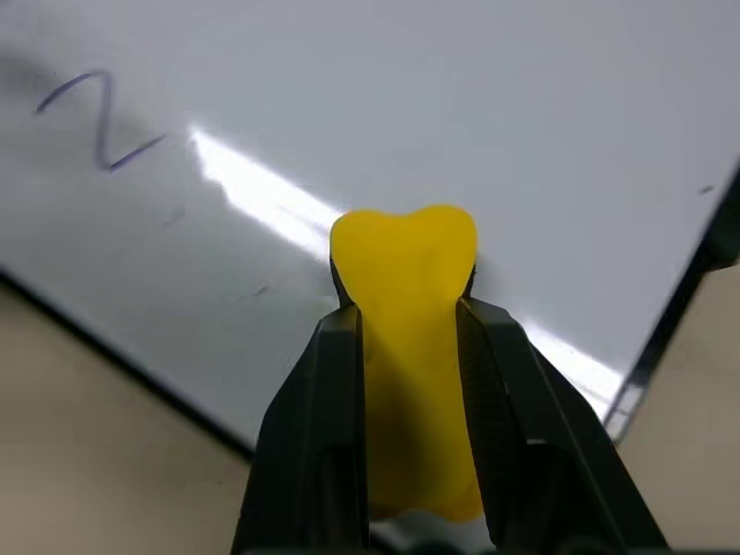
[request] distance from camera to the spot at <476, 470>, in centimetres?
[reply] 8.3
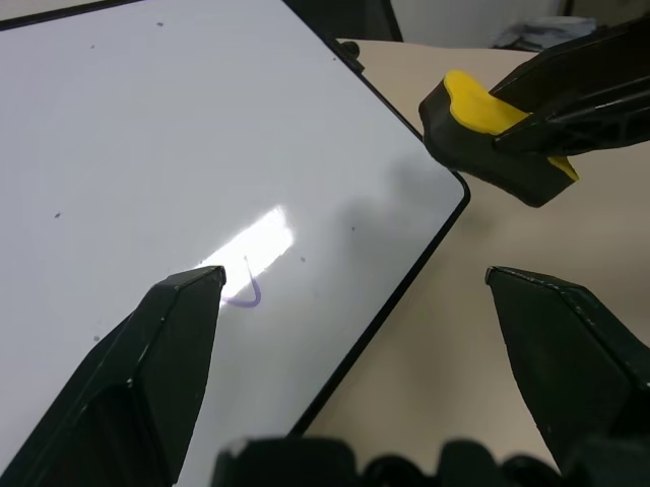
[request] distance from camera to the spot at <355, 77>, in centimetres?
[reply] 23.8
